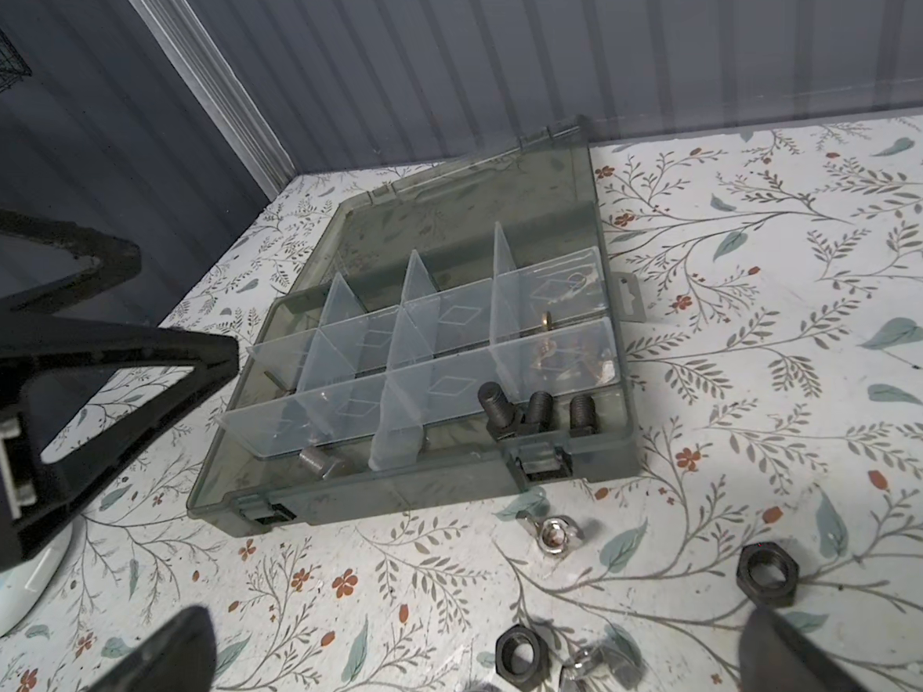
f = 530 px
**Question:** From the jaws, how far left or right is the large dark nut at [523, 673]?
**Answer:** 18 mm right

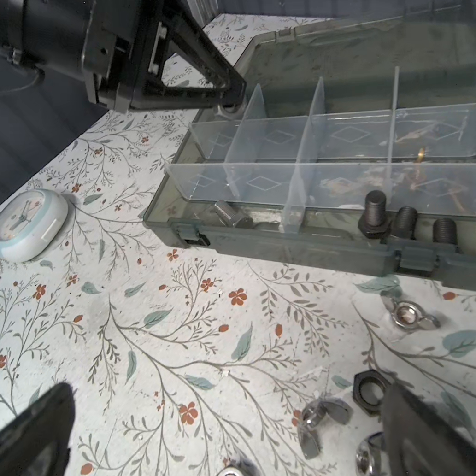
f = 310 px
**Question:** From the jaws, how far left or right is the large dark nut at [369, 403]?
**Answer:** 89 mm right

